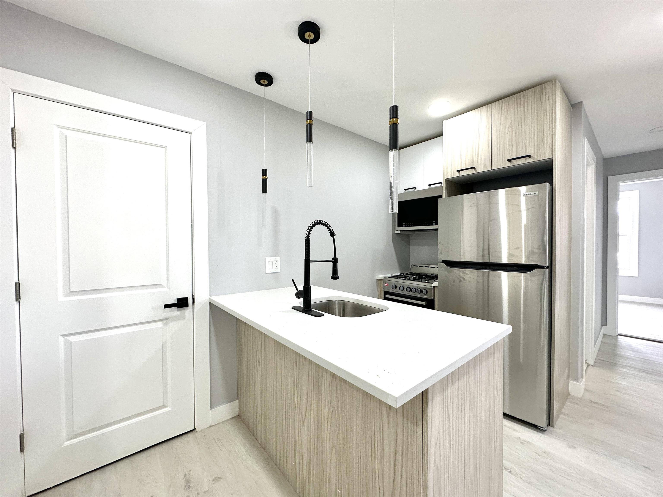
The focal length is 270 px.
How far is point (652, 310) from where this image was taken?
498 centimetres

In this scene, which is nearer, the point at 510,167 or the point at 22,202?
the point at 22,202

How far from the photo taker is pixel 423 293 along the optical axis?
2621 millimetres

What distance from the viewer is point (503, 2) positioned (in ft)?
4.24

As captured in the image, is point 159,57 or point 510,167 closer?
point 159,57

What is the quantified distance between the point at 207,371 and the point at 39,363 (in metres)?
0.84

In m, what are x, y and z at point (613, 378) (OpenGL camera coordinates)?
(2.69, -1.24, -2.59)

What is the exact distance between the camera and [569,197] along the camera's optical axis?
2.17 m

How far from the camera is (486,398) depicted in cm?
114

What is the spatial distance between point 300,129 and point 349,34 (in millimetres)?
967

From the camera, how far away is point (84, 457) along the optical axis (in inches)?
58.2

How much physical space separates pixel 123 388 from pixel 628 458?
301cm

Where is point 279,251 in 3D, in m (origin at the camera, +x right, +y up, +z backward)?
(-0.43, -0.02, -2.26)

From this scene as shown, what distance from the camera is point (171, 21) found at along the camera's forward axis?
142 cm

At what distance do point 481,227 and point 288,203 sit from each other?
1.56 m

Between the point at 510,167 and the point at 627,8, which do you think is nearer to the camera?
the point at 627,8

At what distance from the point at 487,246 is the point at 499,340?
1120 mm

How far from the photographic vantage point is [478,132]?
223 cm

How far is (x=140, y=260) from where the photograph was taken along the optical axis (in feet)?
5.39

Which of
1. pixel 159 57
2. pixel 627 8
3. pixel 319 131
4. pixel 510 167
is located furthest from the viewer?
pixel 319 131

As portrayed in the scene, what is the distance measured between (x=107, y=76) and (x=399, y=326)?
2.08 m

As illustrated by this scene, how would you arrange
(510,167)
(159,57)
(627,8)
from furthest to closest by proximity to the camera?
(510,167) > (159,57) > (627,8)

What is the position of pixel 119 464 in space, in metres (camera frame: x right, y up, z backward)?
(-1.21, -1.24, -1.55)
